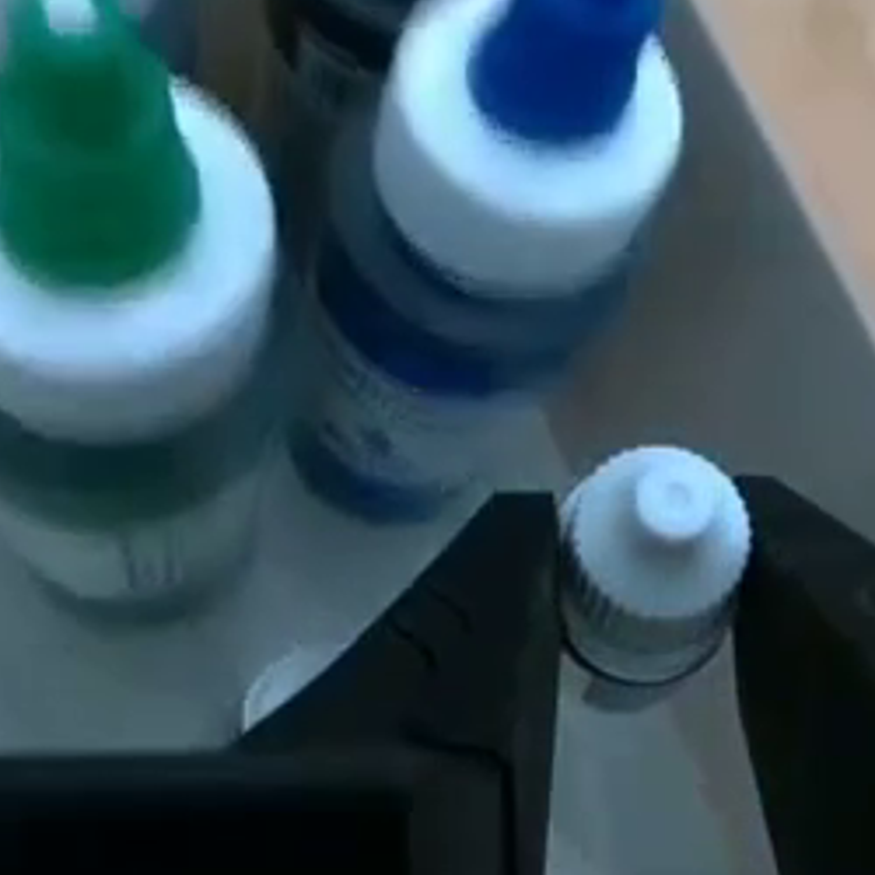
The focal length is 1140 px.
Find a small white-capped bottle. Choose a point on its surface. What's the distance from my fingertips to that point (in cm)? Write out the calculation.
Where the fingertips would meet: pixel (641, 520), depth ≈ 10.9 cm
Small white-capped bottle: pixel (645, 554), depth ≈ 8.5 cm
Forward = object depth - fingertip depth = 8.5 - 10.9 = -2.4 cm
Right of the fingertips ≈ -0.2 cm
Down from the fingertips ≈ -0.1 cm
Distance = sqrt(forward^2 + right^2 + down^2) = sqrt((-2.4)^2 + (-0.2)^2 + (-0.1)^2) = 2.4 cm
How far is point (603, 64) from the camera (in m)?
0.091
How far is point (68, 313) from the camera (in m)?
0.085
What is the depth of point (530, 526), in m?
0.092
